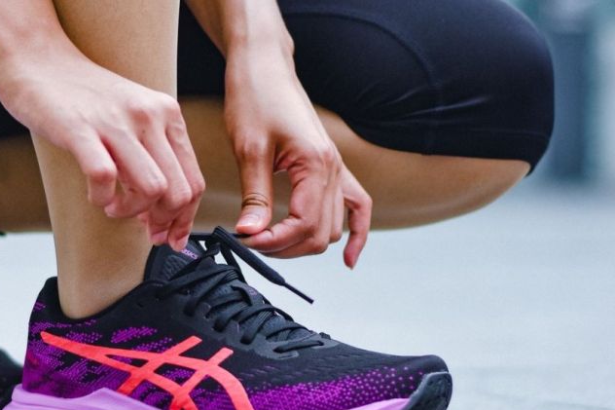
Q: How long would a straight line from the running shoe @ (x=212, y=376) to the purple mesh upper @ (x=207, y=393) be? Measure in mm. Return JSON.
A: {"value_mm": 11}
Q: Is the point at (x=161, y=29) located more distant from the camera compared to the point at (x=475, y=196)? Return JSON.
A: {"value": false}
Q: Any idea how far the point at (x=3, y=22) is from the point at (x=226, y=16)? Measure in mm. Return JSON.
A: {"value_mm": 264}
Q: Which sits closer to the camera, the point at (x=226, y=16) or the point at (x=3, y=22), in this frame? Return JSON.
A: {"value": "point at (x=3, y=22)"}
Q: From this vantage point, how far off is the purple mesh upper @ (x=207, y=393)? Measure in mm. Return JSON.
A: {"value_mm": 1166}
